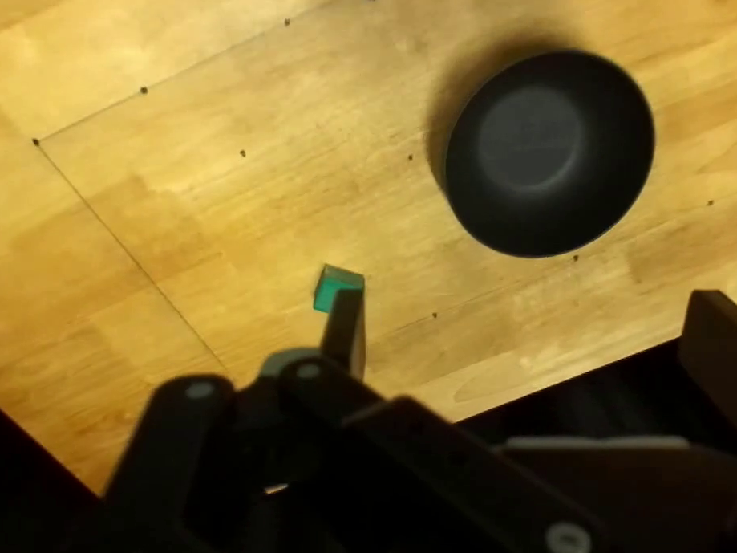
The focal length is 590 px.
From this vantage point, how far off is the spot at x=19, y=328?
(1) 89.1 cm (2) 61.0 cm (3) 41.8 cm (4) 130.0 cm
2
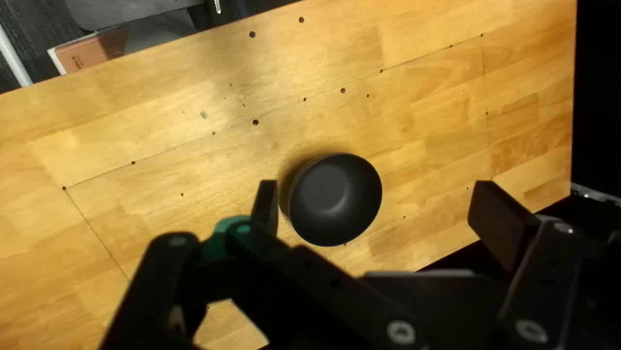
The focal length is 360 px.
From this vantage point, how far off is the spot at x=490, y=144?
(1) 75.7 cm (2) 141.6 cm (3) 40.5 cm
1
